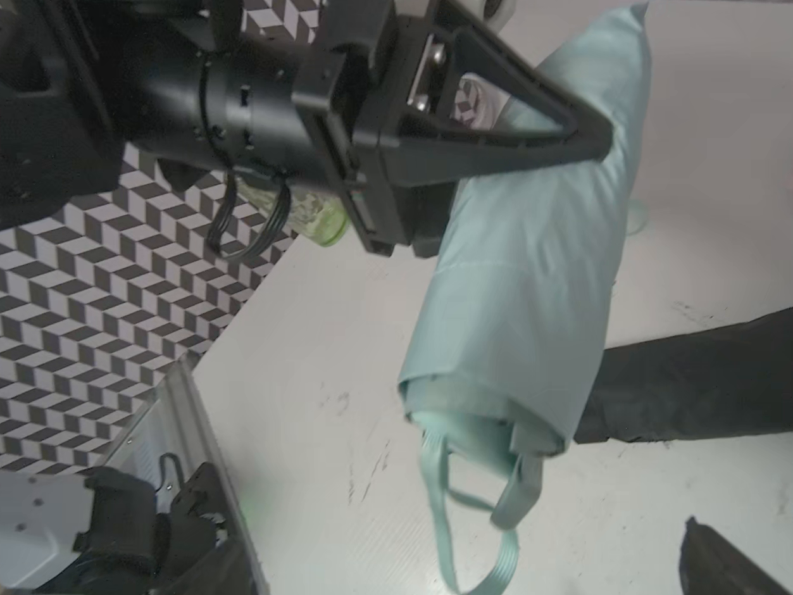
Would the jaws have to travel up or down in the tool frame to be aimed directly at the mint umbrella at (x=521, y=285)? up
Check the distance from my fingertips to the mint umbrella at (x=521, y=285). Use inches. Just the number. 3.0
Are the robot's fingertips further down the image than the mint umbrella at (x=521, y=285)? yes
